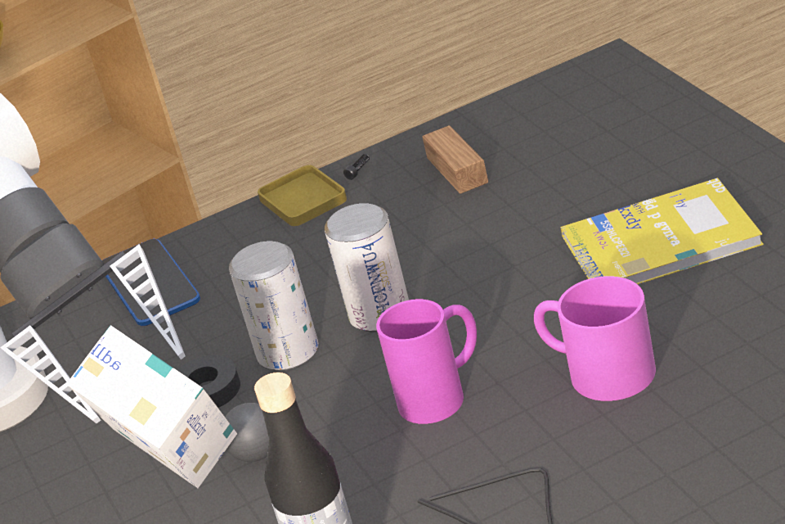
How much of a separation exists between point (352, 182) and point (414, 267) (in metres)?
0.210

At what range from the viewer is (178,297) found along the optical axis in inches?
80.51

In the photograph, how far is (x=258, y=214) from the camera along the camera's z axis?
216.9 centimetres

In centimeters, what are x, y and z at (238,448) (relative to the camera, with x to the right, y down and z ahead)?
(-14.6, 17.7, 176.4)

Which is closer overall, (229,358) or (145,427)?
(145,427)

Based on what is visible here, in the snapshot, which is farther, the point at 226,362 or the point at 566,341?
the point at 226,362

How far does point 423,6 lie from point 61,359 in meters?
2.610

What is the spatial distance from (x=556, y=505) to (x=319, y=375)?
336mm

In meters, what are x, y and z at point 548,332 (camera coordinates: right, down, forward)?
(0.152, 0.069, 1.807)

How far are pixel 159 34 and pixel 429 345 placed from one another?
3.054 meters

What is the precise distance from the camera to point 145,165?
300.2cm

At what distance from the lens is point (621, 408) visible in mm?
1747

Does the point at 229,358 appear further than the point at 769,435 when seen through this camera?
Yes

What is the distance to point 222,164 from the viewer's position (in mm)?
4051

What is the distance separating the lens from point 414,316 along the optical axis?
1793 mm

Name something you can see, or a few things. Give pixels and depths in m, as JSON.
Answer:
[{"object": "book", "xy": [662, 234], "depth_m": 1.942}, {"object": "tray", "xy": [302, 195], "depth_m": 2.180}]

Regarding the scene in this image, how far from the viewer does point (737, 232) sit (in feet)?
6.290

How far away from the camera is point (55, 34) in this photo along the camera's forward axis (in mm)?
2849
